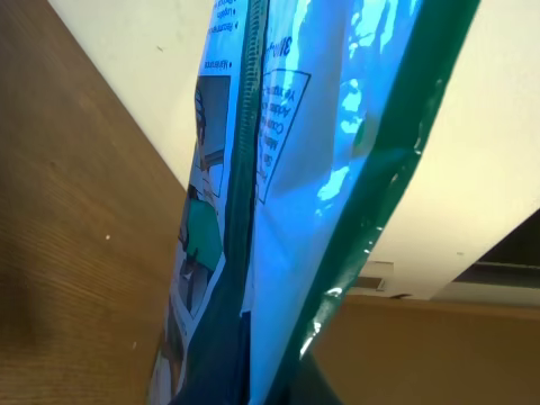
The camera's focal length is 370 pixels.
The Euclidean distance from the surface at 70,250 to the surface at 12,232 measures 4.9 cm.
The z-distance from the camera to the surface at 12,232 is 19.3 cm.
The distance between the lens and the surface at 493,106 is 24.9 cm.
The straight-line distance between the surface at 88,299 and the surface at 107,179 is 9.1 cm.
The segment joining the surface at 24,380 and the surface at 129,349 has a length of 11.9 cm.
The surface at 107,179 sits 27.7 cm from the camera.
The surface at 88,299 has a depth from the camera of 26.0 cm.
